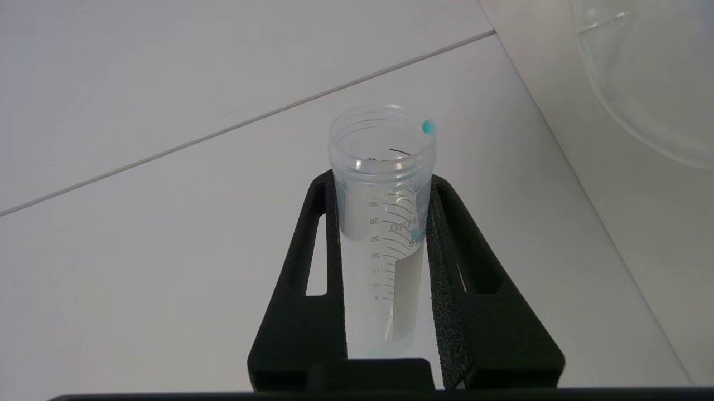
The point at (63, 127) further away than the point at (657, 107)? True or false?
True
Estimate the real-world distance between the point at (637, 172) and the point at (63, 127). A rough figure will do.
61 cm
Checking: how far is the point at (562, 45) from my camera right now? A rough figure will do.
30 cm
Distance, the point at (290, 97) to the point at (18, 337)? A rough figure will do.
38 cm
